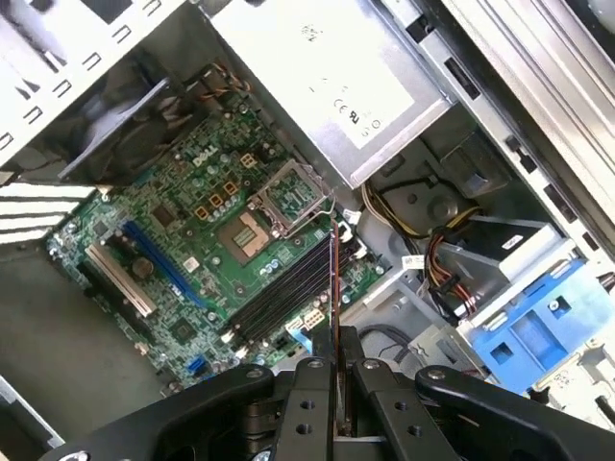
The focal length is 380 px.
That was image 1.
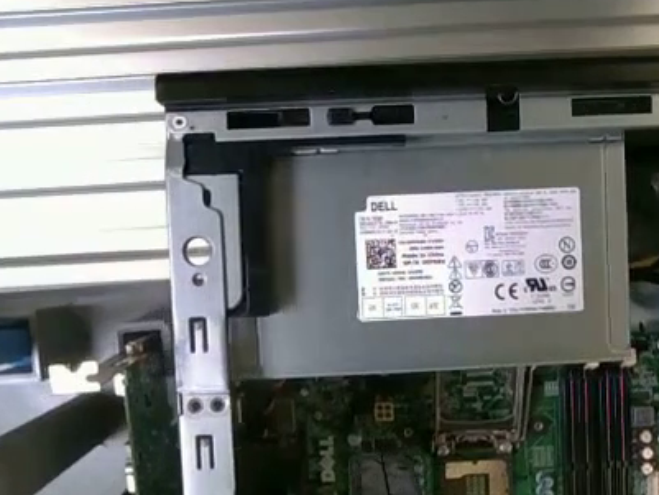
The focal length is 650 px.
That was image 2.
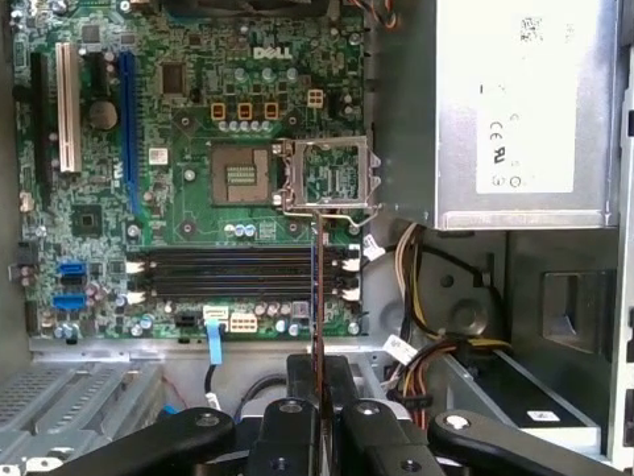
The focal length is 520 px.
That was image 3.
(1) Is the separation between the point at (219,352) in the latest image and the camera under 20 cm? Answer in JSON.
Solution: {"estimate": false}
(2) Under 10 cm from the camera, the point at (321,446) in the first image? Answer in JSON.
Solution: {"estimate": true}
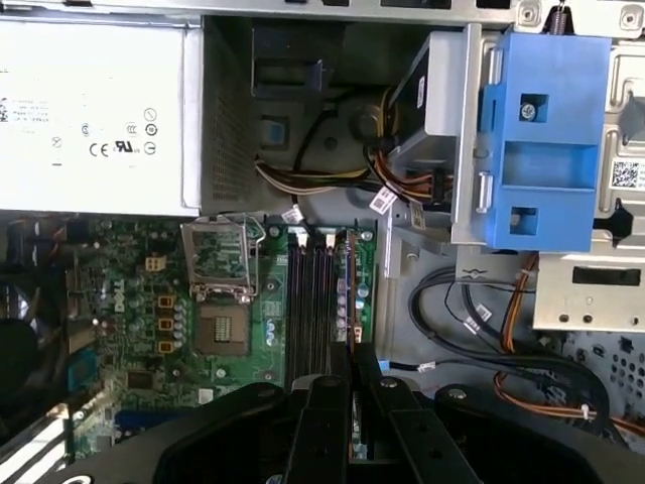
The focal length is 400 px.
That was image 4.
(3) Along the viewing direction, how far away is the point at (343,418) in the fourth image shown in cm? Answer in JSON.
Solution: {"estimate_cm": 9.4}
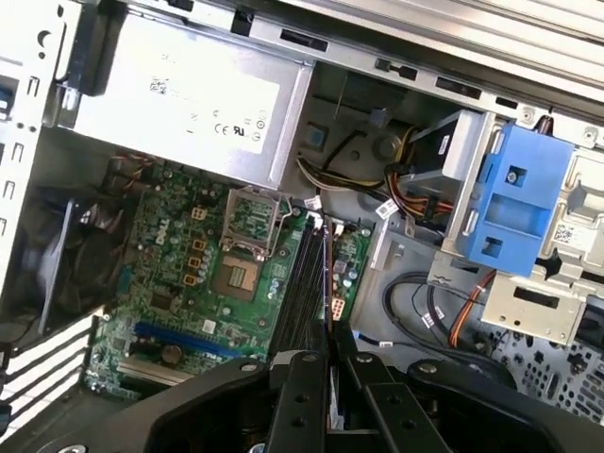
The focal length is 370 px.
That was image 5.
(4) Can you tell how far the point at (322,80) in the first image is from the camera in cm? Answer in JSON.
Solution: {"estimate_cm": 22.0}
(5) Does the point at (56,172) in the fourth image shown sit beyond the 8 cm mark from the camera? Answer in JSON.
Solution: {"estimate": true}
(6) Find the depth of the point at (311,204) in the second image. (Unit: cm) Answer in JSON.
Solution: {"estimate_cm": 22.3}
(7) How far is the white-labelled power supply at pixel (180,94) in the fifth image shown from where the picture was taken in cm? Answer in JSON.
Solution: {"estimate_cm": 22.2}
